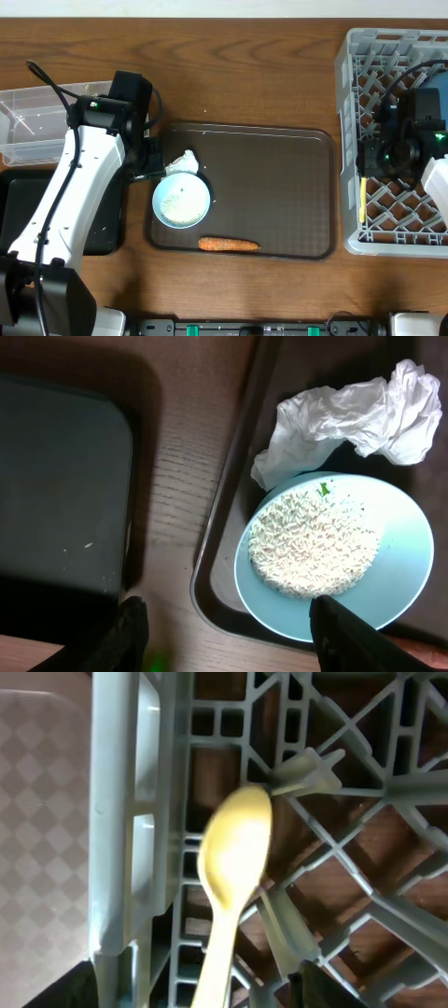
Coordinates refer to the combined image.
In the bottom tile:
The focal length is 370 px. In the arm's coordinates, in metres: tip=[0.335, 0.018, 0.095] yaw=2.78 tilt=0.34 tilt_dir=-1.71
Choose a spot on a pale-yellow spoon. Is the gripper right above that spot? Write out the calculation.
Pale-yellow spoon: pixel (230, 875)
Spot straight below the gripper: (206, 905)
Offset right in the picture ≈ 0.012 m
Offset up in the picture ≈ 0.020 m
Picture right, in the arm's axes = (cos(yaw), sin(yaw)) = (cos(2.78), sin(2.78)) = (-0.935, 0.354)
Picture up, in the arm's axes = (-sin(yaw), cos(yaw)) = (-0.354, -0.935)
Move = offset right × picture right + offset up × picture up = 0.012 × (-0.935, 0.354) + 0.020 × (-0.354, -0.935) = (-0.018, -0.014) m
Goal = tip + move = (0.335, 0.018) + (-0.018, -0.014) = (0.317, 0.004) m
Length of the move = √((-0.018)² + (-0.014)²) = 0.023 m
Lined up (within 0.02 m)? 0.023 ≥ 0.02, so no
